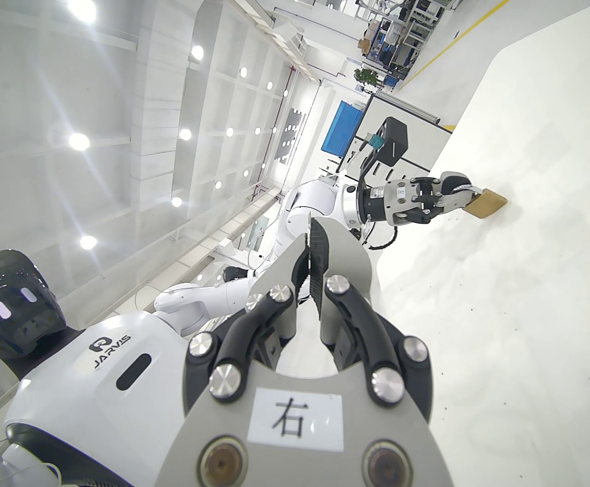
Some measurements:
the small brass padlock at (x=483, y=203) camera distance (feet) ... 1.0
farther target (the spot at (x=156, y=15), the spot at (x=120, y=395)) ... spot at (x=156, y=15)
the spot at (x=298, y=71) depth (feet) ... 19.4
distance from the spot at (x=298, y=71) to the small brass padlock at (x=483, y=203) (feet) ... 23.5
